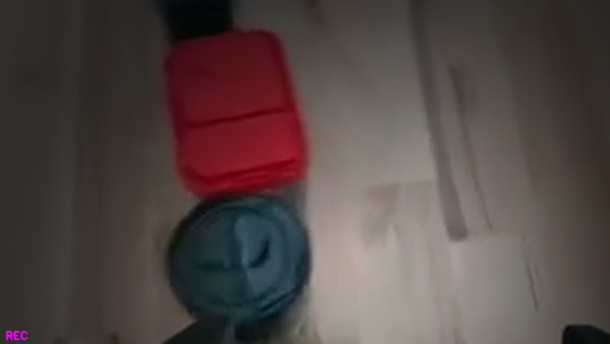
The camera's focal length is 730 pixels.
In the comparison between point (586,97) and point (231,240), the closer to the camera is point (231,240).
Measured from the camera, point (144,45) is 15 inches away.
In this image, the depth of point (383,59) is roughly 15 inches.
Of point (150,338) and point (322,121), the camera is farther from point (322,121).
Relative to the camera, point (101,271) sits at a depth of 13 inches.
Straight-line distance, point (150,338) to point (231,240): 4 inches.
